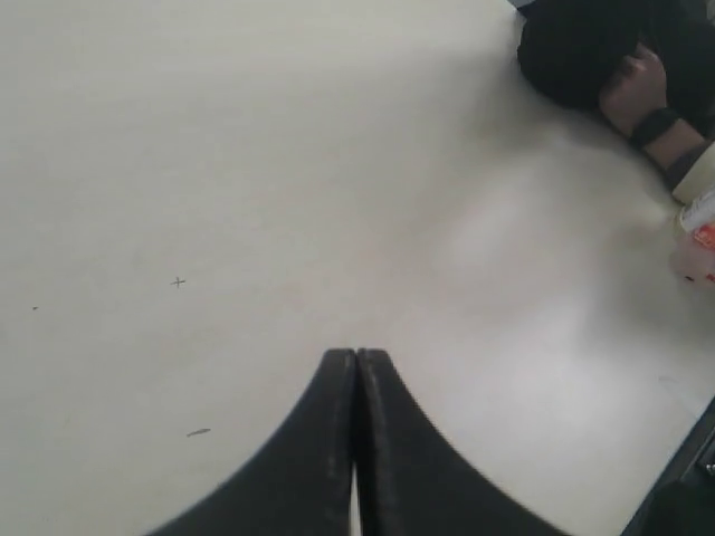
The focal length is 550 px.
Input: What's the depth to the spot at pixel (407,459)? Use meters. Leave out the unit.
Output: 0.075
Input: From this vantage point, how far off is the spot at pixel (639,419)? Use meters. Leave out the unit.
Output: 0.460
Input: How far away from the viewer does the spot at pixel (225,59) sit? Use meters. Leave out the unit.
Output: 0.556
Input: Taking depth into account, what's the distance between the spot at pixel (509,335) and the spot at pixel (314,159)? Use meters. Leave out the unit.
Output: 0.236
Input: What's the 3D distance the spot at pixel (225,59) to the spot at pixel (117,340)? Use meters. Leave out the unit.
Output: 0.321
